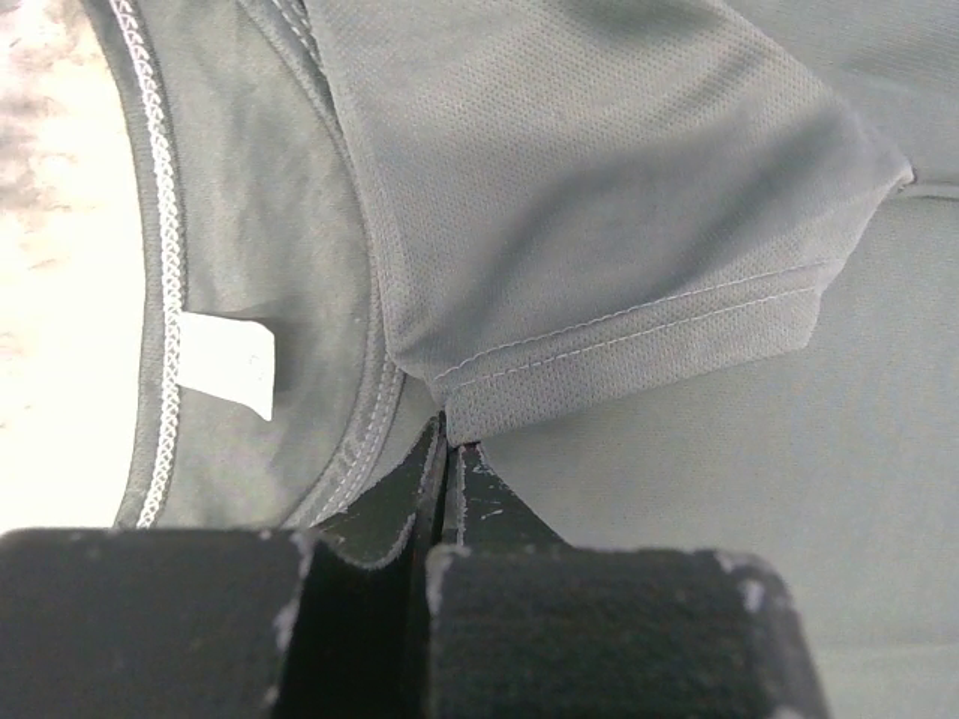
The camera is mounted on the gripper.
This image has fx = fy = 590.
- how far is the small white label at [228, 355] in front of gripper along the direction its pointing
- Roughly 1.8 centimeters.
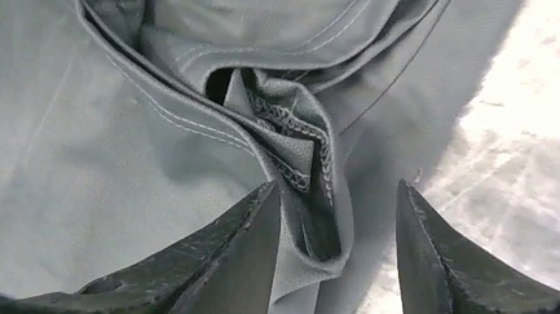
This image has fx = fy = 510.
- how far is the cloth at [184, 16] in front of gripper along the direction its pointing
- Roughly 8.9 centimeters.
